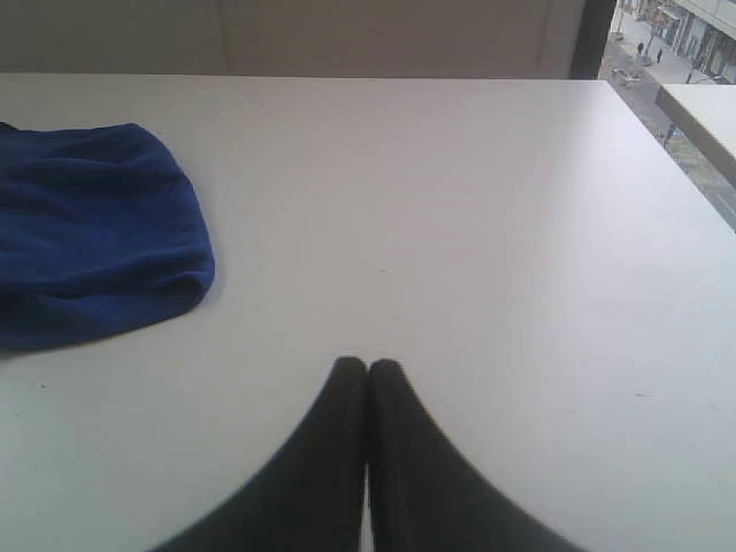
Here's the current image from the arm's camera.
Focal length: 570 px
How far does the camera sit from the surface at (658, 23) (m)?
Around 2.906m.
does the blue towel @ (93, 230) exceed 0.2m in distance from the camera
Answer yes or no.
Yes
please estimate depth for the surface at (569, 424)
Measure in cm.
Its depth is about 29.8cm.
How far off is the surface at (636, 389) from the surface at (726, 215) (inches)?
roughly 8.9in
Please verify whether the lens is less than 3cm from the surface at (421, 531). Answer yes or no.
No
